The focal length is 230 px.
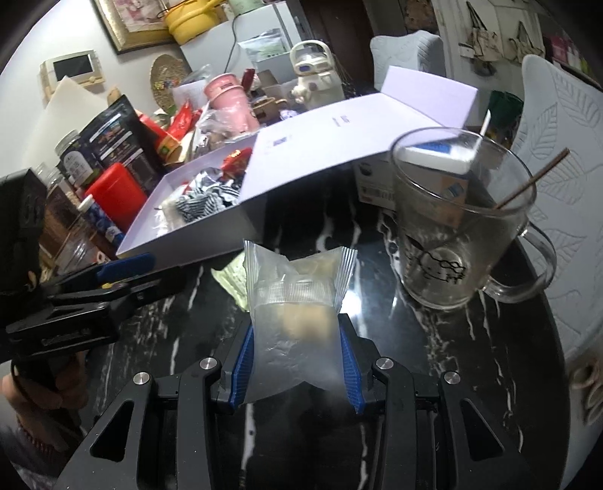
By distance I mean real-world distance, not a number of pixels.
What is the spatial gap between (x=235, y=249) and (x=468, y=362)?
259mm

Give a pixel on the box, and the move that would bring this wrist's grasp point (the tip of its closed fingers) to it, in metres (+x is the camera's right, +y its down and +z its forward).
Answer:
[195, 241], offset (-0.120, -0.054, 0.125)

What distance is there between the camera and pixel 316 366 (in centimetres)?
10.2

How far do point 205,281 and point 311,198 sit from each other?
0.540 feet

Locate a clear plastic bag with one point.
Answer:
[297, 302]

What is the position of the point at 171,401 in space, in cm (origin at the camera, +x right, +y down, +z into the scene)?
(-4.4, 5.1, 6.1)

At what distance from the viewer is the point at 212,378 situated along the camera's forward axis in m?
0.070

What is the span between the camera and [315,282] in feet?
0.400

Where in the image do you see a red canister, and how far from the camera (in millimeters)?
(116, 192), 306 millimeters

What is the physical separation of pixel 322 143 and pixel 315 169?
53 millimetres

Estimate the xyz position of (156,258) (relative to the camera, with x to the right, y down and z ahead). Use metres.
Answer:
(-0.189, 0.001, 0.272)

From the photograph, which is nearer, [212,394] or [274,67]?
[212,394]

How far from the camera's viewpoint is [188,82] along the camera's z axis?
48.6 cm

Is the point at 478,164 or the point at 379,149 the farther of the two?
the point at 379,149

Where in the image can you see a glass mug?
(459, 226)

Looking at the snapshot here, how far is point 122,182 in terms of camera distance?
31.3cm

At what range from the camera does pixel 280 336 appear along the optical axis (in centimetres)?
10.5

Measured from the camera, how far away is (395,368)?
0.072m

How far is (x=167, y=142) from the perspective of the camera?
385 millimetres

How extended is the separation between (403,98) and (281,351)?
0.333 metres

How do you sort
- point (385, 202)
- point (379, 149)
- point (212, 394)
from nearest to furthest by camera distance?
point (212, 394) → point (379, 149) → point (385, 202)
